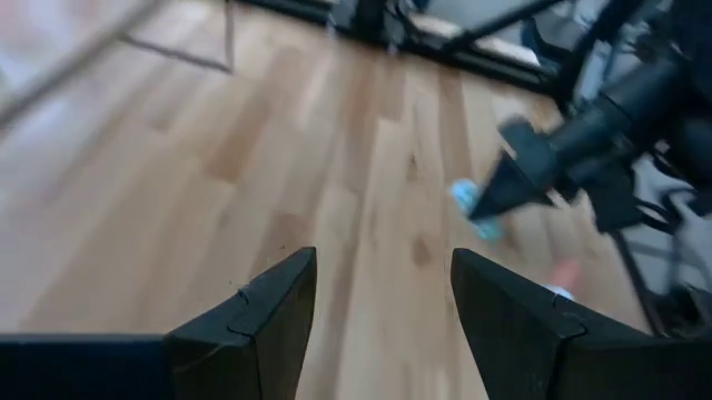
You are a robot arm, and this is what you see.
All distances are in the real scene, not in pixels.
The estimated distance from the spot at pixel (x=431, y=345) to the spot at pixel (x=342, y=119) is 29.5 centimetres.
The camera is separated from the spot at pixel (x=436, y=108) by 54.4 centimetres.
In this image, the depth of the spot at pixel (x=545, y=271) is roughly 38.9 centimetres.
The camera sees the spot at pixel (x=431, y=345) at a depth of 30.7 centimetres.
From the lens, the spot at pixel (x=342, y=119) is about 47.0 centimetres away.
In this image, the depth of the spot at pixel (x=470, y=190) is roughly 43.5 centimetres.
distance from the spot at pixel (x=313, y=156) to the spot at pixel (x=73, y=30) is roughly 35.1 centimetres
The distance from the camera to the spot at pixel (x=313, y=156) is 41.6 centimetres.
